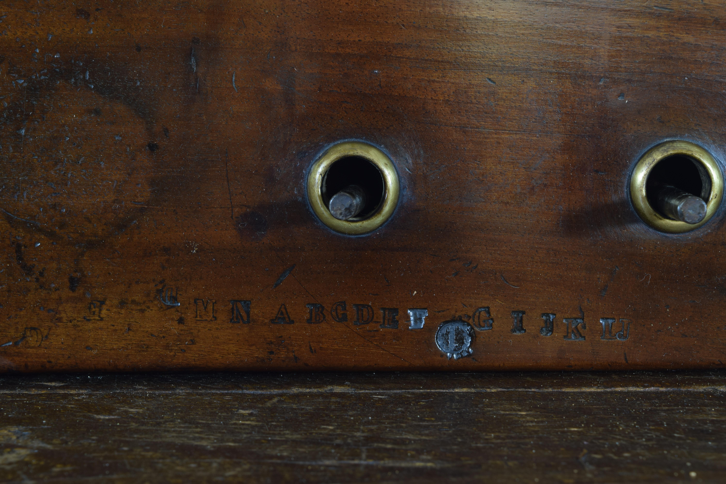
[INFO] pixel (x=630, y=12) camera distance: 16 cm
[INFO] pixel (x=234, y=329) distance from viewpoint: 16 cm
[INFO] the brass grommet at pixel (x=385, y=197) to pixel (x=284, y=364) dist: 6 cm
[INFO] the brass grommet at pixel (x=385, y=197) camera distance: 16 cm
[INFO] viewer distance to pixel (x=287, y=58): 16 cm
